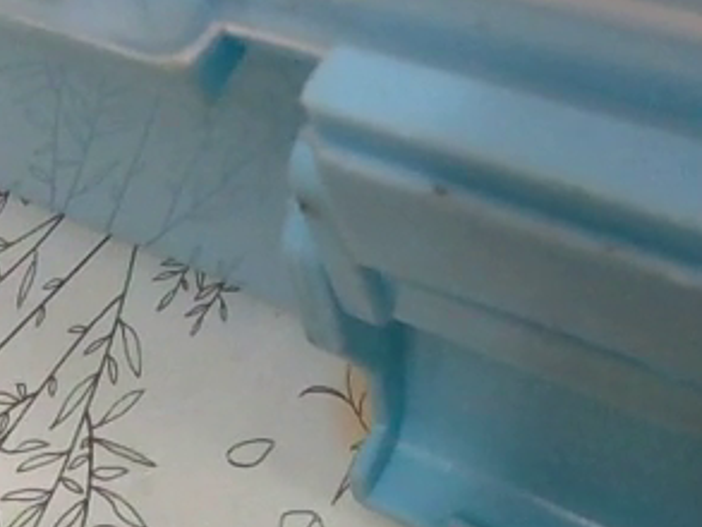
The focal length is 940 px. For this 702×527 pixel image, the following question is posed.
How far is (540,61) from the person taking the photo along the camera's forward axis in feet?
0.172

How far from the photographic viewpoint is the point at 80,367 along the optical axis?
130 millimetres

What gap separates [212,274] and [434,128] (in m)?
0.083

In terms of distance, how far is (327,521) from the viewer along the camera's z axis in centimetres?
11.2

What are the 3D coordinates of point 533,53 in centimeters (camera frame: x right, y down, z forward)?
(1.0, -1.2, 5.3)

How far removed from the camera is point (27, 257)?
5.58 inches

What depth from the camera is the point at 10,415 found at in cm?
12.9

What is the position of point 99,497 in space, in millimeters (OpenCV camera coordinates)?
(-33, 30, 120)

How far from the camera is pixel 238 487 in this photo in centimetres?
11.7

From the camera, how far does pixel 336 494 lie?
114mm

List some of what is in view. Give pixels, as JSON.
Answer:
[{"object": "latch", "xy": [645, 382]}]

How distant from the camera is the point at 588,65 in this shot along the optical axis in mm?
52
